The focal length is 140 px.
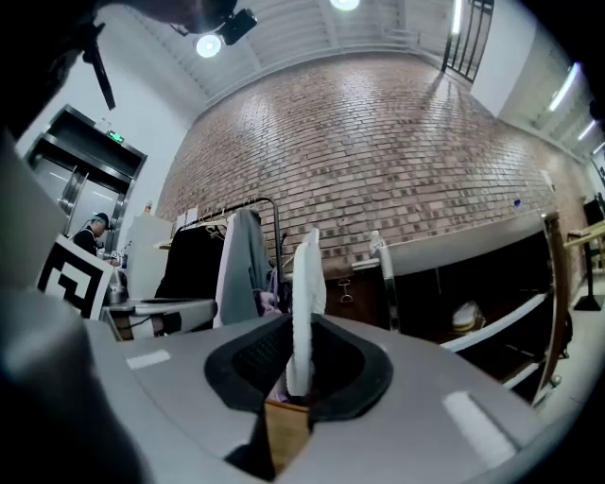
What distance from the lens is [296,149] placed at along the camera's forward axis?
1.11 m

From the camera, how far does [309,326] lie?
0.316 feet

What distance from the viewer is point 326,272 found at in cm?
37.0

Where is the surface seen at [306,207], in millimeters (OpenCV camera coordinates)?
(18, -228, 945)

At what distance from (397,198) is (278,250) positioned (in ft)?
2.56

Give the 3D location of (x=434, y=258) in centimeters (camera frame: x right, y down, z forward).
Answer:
(31.9, 4.2, 27.7)

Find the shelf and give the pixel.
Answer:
(491, 321)

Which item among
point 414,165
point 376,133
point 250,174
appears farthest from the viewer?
point 250,174

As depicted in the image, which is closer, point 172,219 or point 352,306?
point 352,306

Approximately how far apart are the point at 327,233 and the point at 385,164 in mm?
654

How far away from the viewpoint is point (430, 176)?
0.75 m

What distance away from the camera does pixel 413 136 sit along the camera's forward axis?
2.770 feet

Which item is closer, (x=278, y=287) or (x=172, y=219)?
(x=278, y=287)

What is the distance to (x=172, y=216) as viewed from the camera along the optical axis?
1.50 m

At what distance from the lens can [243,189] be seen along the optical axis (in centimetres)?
116.4

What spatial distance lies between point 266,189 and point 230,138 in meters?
1.23

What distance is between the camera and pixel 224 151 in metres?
1.45

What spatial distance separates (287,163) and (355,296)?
1120 mm

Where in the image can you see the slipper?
[307, 283]
